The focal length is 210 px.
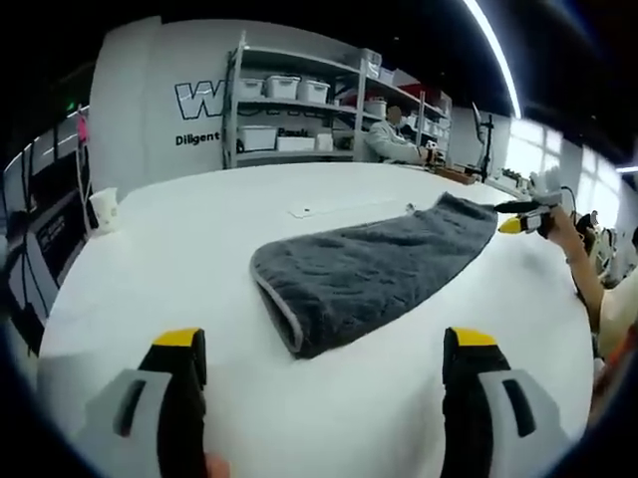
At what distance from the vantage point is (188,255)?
24.0 centimetres

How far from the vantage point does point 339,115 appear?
2787mm

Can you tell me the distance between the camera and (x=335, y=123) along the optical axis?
2.832m

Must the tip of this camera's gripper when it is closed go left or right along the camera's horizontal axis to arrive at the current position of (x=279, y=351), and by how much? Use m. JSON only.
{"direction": "left", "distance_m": 0.031}

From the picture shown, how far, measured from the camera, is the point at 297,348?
0.140m

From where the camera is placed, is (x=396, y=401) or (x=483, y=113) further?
(x=483, y=113)

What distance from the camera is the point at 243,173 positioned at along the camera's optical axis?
0.716 m

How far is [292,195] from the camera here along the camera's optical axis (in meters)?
0.486

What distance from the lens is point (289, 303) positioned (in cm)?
15.9

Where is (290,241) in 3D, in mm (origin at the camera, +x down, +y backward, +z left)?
(3, -275, 43)

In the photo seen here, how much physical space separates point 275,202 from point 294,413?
399 mm

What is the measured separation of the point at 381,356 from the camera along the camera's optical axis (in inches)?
5.58

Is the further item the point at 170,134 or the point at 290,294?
the point at 170,134

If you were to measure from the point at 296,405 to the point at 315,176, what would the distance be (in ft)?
2.258

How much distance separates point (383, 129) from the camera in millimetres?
1483

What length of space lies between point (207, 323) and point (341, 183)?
21.99 inches

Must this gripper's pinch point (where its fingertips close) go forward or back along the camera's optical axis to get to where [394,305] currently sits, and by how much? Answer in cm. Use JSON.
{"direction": "forward", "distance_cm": 5.4}

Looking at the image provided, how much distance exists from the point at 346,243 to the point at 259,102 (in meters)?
1.962

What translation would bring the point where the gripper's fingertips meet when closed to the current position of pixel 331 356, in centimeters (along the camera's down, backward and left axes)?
(3.8, -1.7, -0.8)

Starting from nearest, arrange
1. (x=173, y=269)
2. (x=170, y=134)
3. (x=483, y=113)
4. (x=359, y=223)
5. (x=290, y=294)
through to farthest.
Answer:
1. (x=290, y=294)
2. (x=173, y=269)
3. (x=359, y=223)
4. (x=170, y=134)
5. (x=483, y=113)

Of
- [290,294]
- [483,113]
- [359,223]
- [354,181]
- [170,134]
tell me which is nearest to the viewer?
[290,294]

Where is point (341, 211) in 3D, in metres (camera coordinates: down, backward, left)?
(-0.055, -0.413, -0.035)

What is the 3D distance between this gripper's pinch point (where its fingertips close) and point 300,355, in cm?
4.2

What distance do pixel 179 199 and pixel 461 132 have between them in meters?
6.522

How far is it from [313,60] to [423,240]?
239.2cm

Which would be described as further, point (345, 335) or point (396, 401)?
point (345, 335)

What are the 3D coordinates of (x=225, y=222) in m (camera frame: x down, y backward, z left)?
(-0.029, -0.336, 0.169)
